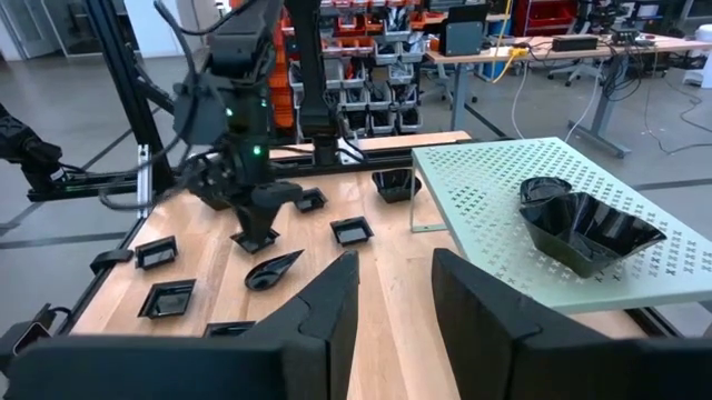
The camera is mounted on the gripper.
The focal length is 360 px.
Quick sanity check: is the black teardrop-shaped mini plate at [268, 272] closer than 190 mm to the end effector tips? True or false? false
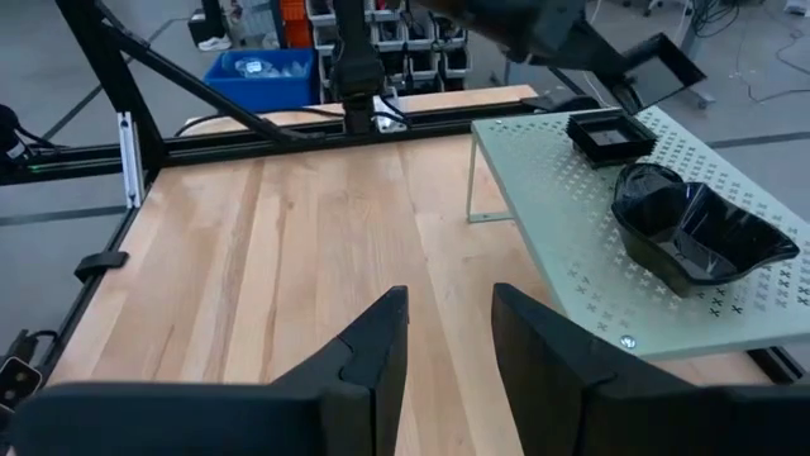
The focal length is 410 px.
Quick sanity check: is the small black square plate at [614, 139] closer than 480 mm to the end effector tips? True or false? true
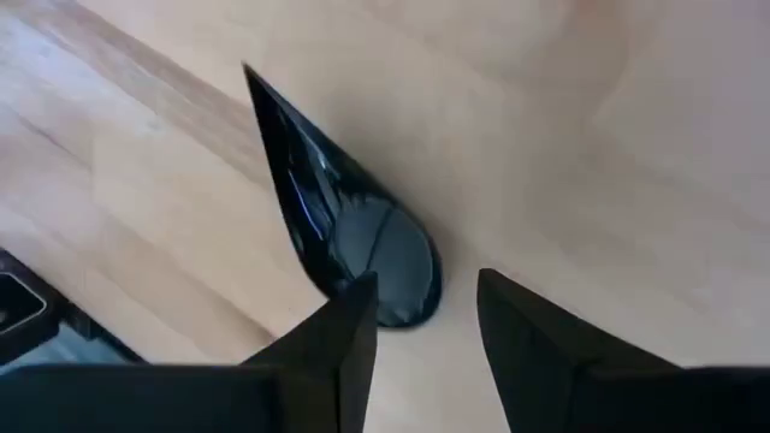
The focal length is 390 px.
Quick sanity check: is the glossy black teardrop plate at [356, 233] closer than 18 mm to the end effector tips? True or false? false
